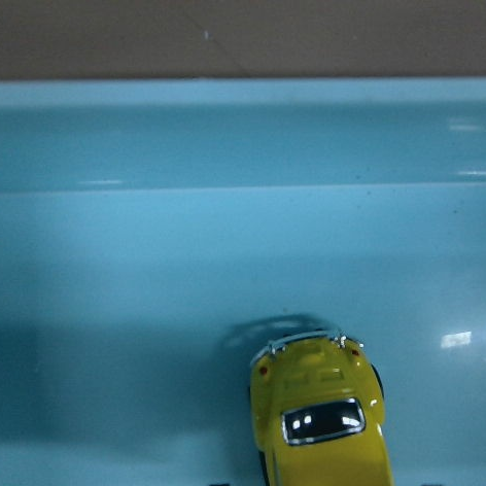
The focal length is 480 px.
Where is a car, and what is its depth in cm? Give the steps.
Pixel: (316, 393)
Endpoints: (253, 424), (383, 408)
Size in pixels = √((383 − 253)² + (424 − 408)²) = 131 px
Physical size ≈ 4.2 cm
Depth = focal length × physical size ÷ size in pixels = 480 × 4.2 ÷ 131 = 15.4 cm
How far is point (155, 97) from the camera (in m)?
0.081
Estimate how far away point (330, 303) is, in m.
0.189
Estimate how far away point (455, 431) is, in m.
0.196
